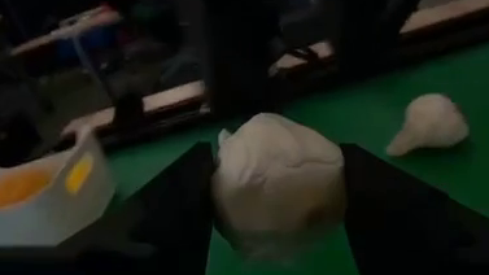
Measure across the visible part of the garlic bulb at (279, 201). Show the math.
Actual size ≈ 3.5 cm
Opposite edges: (279, 114), (279, 258)
Size in pixels = 258 - 114 = 144 px
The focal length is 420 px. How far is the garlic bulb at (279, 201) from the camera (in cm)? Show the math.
Depth = focal length × actual size / size in pixels = 420 × 3.5 / 144 = 10.2 cm
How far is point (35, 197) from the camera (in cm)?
36.9
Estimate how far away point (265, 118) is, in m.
0.107
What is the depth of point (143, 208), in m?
0.070
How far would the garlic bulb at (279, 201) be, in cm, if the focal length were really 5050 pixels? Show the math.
Depth = focal length × actual size / size in pixels = 5050 × 3.5 / 144 = 122.7 cm
